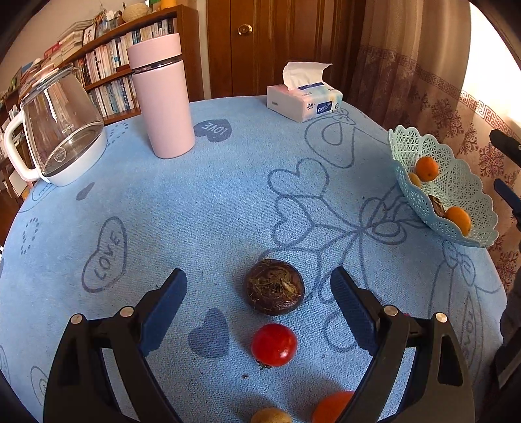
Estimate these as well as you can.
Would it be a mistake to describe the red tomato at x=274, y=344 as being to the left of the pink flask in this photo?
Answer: Yes
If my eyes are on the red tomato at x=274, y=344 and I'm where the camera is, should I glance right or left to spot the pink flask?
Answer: Left
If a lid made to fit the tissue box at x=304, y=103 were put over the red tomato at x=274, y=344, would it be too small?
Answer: No
